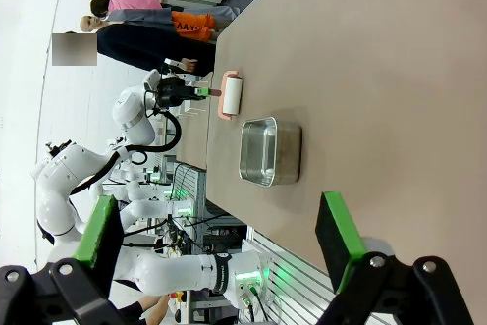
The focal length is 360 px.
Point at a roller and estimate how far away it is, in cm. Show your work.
Position in the image: (233, 81)
Edges: (226, 119), (234, 71)
Apparent span = √((234 − 226)² + (119 − 71)²) = 49 px
Real span ≈ 13.8 cm
Distance = focal length × real span / apparent span = 360 × 13.8 / 49 = 101.4 cm
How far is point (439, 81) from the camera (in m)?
0.34
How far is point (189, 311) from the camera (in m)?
1.94
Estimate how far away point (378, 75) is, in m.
0.45
